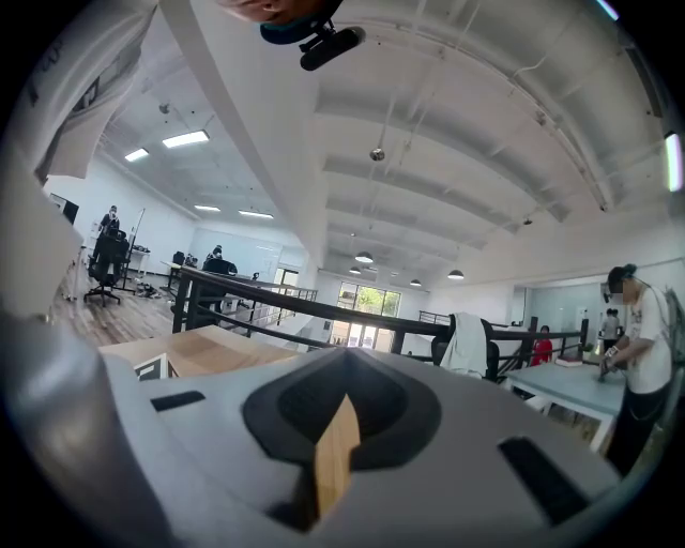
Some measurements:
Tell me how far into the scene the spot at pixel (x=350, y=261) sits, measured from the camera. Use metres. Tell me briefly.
Roughly 7.03 meters from the viewpoint.

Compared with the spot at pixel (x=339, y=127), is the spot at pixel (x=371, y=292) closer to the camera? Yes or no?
No.

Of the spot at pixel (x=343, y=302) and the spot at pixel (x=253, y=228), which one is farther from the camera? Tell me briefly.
The more distant is the spot at pixel (x=343, y=302).

